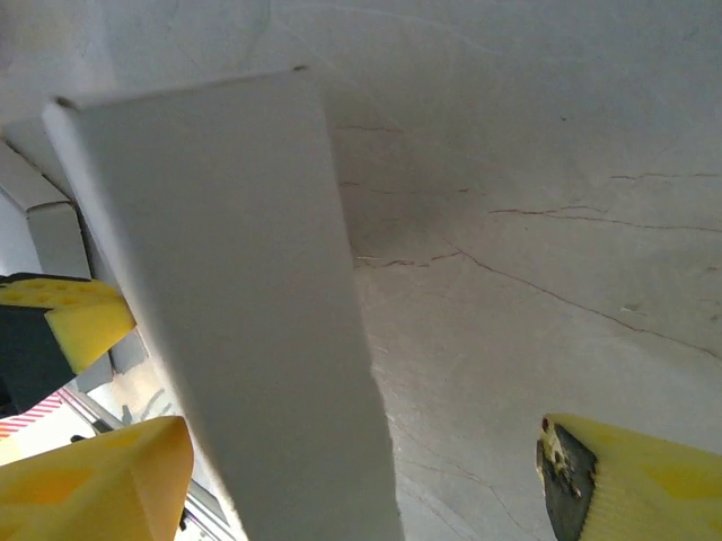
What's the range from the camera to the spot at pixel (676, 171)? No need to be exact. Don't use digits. eighty-three millimetres
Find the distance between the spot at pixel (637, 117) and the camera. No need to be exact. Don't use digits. eighty-four millimetres
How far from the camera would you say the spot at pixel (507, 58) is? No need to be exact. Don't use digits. ninety-four millimetres
